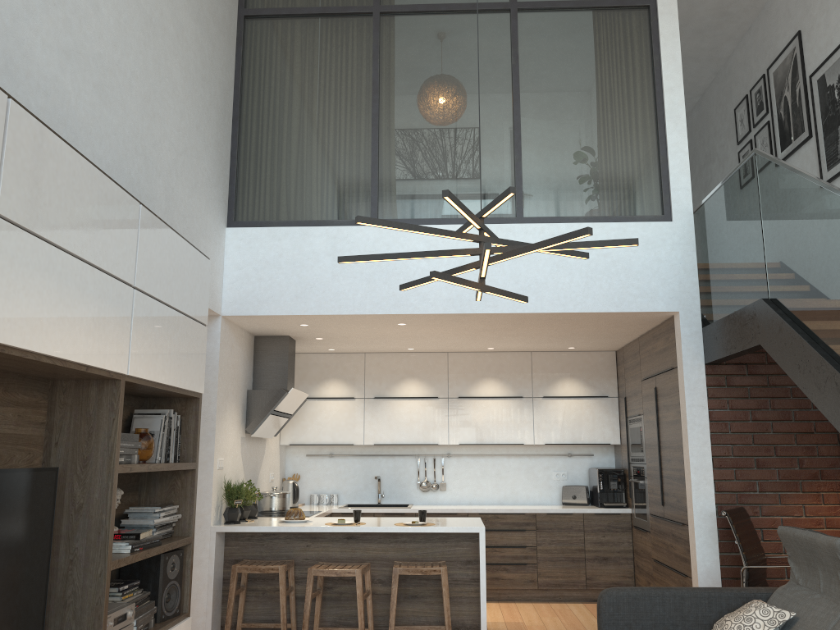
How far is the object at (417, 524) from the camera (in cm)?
536.9
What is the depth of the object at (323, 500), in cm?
754.0
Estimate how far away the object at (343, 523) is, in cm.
541.8
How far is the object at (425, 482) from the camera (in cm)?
757.9
